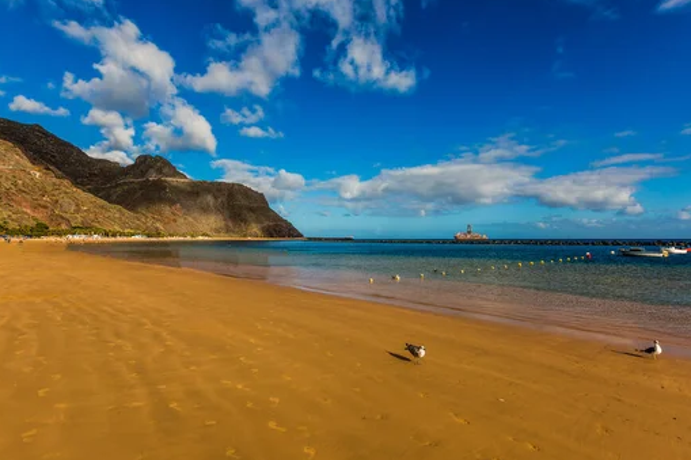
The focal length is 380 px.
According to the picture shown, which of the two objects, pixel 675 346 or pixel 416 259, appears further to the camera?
pixel 416 259

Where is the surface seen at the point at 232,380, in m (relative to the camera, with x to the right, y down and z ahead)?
(-2.09, 2.82, 7.16)

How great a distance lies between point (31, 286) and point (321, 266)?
30.2 metres

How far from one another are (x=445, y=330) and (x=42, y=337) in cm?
1126

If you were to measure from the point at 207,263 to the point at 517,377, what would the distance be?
41251mm

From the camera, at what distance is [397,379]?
25.8ft

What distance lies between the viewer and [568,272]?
4058 cm

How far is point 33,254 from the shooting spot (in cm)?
4339

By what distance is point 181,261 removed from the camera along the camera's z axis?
4701 cm

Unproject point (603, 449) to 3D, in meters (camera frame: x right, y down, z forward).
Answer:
(3.63, 3.10, 5.35)

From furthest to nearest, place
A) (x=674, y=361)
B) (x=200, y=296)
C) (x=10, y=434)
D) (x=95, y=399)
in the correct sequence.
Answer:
(x=200, y=296), (x=674, y=361), (x=95, y=399), (x=10, y=434)

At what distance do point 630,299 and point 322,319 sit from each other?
19.5m

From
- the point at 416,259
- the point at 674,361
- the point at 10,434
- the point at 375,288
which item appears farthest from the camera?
the point at 416,259

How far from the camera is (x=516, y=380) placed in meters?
8.03

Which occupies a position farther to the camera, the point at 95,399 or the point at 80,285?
the point at 80,285

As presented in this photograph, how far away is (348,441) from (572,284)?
29763mm

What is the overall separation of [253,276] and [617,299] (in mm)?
25404

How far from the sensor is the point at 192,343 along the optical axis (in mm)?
9455

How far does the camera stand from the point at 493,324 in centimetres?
1410

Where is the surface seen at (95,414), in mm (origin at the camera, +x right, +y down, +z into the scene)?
(-3568, 2648, 5526)

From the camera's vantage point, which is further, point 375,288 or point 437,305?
point 375,288

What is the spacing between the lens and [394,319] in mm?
14392

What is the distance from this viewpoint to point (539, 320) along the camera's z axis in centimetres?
1536
